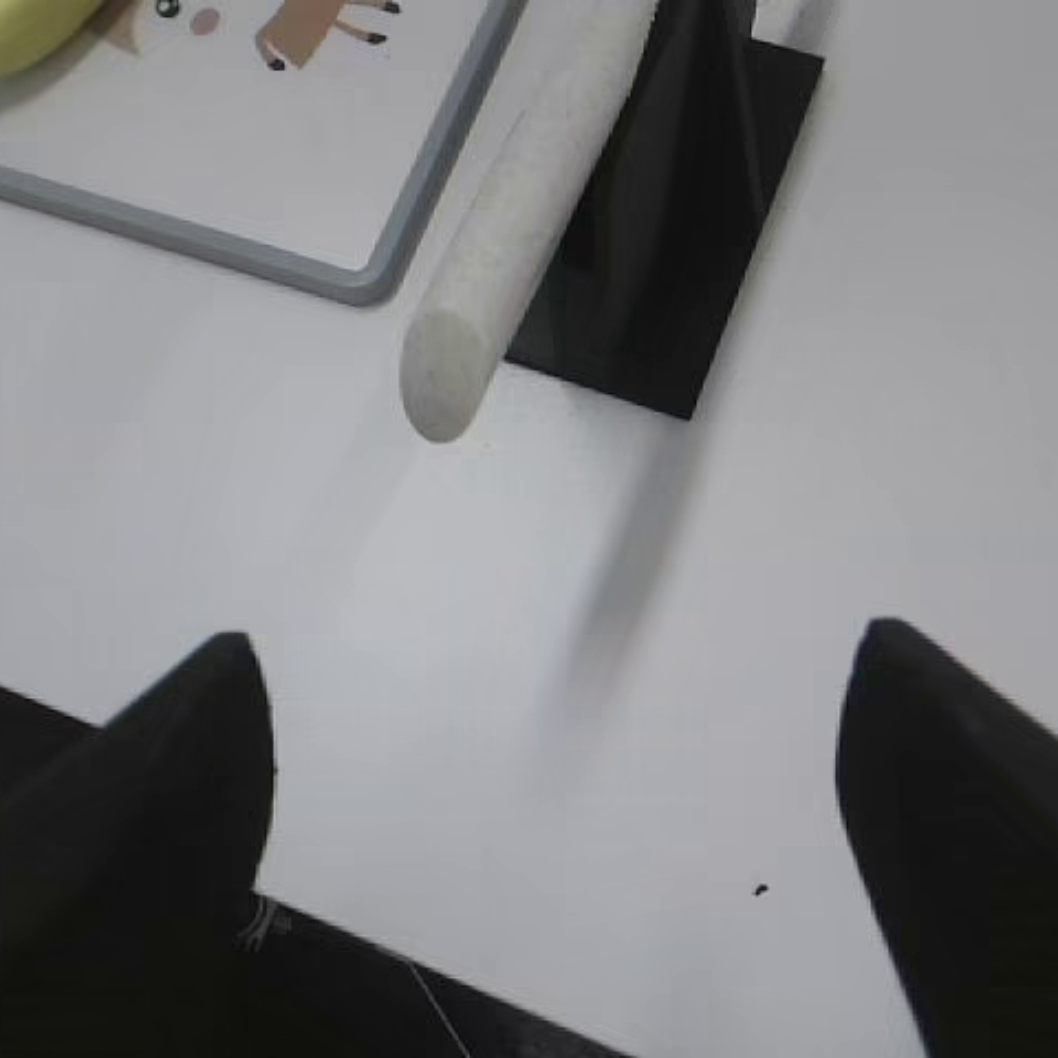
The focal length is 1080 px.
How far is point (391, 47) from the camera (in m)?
0.412
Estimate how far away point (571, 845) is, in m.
0.319
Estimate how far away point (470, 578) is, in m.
0.347
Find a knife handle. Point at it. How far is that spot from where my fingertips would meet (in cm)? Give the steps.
Where the fingertips would meet: at (560, 715), depth ≈ 12.1 cm
Knife handle: at (521, 210), depth ≈ 22.0 cm
Ahead = object depth - fingertip depth = 22.0 - 12.1 = 9.9 cm
Right of the fingertips ≈ -0.9 cm
Down from the fingertips ≈ -8.2 cm
Distance = √(ahead² + right² + down²) = √(9.9² + (-0.9)² + (-8.2)²) = 12.9 cm
